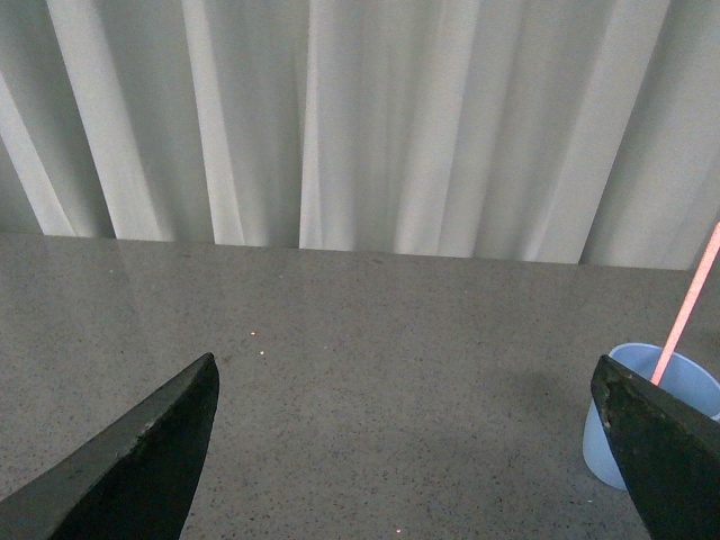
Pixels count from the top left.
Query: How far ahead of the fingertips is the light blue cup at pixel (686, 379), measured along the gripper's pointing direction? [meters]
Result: ~0.182 meters
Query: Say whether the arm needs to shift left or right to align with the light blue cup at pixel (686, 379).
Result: right
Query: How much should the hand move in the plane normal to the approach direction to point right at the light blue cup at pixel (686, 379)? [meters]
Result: 0.246 meters to the right / 0.173 meters down
